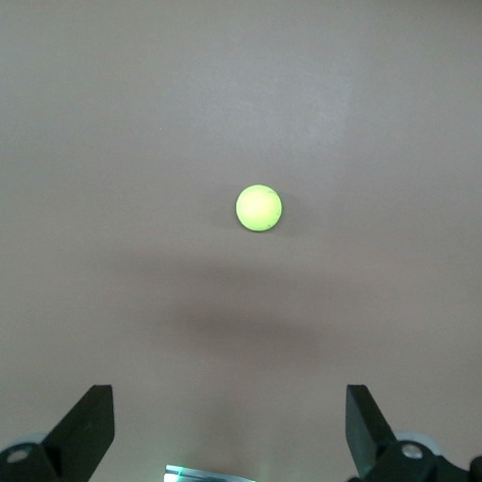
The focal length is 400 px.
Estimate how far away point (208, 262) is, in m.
0.618
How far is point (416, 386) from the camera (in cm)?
64.4
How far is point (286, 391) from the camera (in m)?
0.651
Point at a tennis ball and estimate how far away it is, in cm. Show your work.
Position in the image: (258, 202)
Edges: (259, 184), (259, 230)
Apparent size = 230 - 184 = 46 px
Physical size ≈ 6.5 cm
Distance = focal length × physical size / apparent size = 400 × 6.5 / 46 = 56.5 cm
